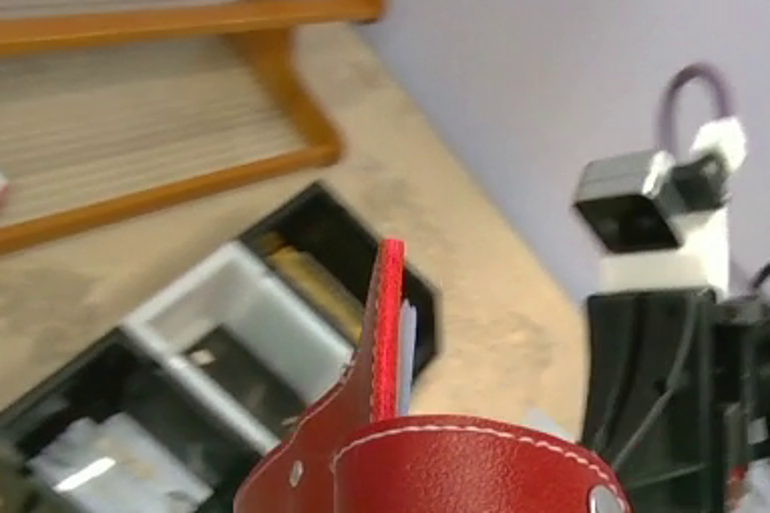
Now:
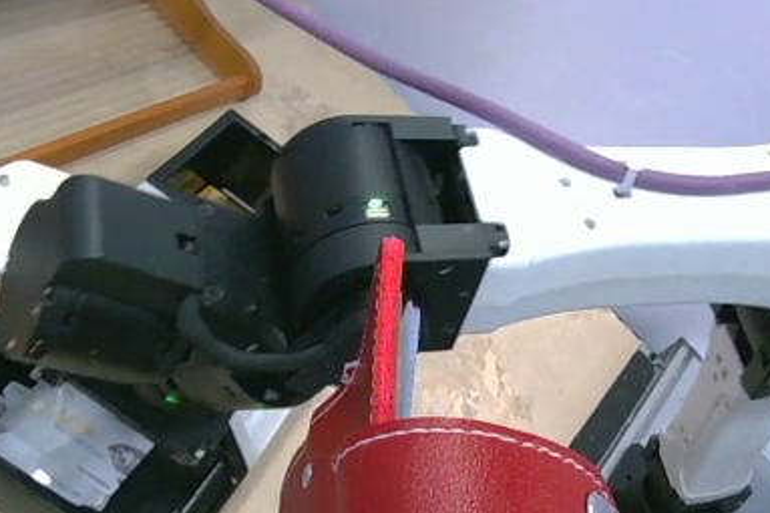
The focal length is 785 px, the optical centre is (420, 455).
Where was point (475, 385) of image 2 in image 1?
hidden
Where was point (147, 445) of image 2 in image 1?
[202, 494]
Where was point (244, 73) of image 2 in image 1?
[330, 142]
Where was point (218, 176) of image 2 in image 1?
[298, 238]
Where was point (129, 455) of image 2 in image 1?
[185, 503]
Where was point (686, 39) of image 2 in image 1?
[756, 161]
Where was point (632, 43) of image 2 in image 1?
hidden
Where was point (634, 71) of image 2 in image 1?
hidden
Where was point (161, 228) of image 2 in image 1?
moved
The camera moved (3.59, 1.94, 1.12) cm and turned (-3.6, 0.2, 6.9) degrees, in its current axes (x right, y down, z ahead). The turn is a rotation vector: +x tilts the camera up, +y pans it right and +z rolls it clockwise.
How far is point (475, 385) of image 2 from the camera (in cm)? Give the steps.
Match in image 1: hidden, so can't triangulate
Estimated depth ≈ 74.1 cm
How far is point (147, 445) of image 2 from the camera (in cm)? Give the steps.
Match in image 1: (202, 494)
Lens distortion: small
Without the rotation = (202, 494) rotated by (3.6, -0.2, -6.9) degrees = (203, 471)
Parallax in x = 203 − 147 = 56 px
Pixels from centre = 203 − 420 = -217 px
Depth = (focal length × move right − pixels from centre × move ahead) / parallax = (785 × 3.59 − (-217) × 1.12) / 56 = (2818.15 − (-243.04)) / 56 = 3061.19 / 56 = 54.7 cm
